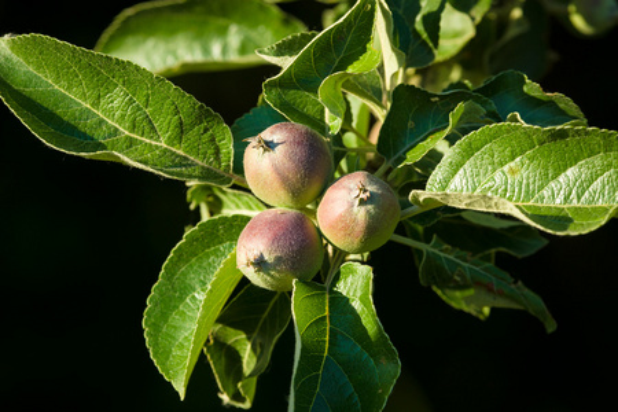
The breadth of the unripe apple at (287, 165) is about 26 mm.
